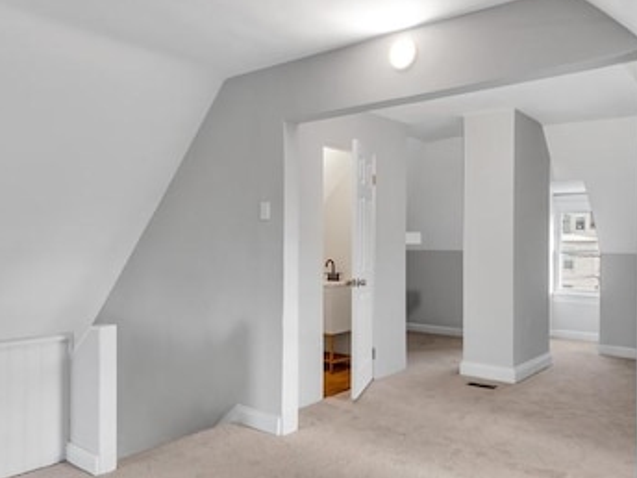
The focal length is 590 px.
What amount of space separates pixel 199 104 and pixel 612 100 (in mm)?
3344

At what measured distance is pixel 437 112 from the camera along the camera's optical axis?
5.29m

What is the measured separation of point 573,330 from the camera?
741cm

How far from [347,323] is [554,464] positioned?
2784 millimetres

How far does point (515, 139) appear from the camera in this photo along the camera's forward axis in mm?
5242

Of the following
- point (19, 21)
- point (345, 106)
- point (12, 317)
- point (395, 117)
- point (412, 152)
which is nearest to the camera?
point (19, 21)

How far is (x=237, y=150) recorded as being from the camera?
3908mm

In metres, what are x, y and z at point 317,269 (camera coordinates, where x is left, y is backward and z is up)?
(0.00, -4.47, -0.23)

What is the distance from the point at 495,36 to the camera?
275 centimetres

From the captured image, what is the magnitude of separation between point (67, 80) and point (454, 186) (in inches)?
214

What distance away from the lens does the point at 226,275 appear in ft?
12.9

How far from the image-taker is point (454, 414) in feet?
13.5

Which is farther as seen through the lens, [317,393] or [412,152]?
[412,152]

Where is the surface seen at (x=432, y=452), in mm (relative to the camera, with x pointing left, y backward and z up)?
(-652, -3342, -1220)

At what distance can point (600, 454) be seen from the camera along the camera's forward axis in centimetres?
332

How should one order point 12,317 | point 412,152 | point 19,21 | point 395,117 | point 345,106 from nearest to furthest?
point 19,21
point 345,106
point 12,317
point 395,117
point 412,152

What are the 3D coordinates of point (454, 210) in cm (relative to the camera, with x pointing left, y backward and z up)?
(-180, -780, 38)

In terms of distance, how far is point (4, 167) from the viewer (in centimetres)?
350

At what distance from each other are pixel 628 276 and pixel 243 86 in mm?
4731

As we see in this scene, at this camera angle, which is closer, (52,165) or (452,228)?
(52,165)

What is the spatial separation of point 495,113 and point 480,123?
0.52ft

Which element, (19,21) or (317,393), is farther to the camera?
(317,393)

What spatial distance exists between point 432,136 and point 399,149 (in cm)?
120
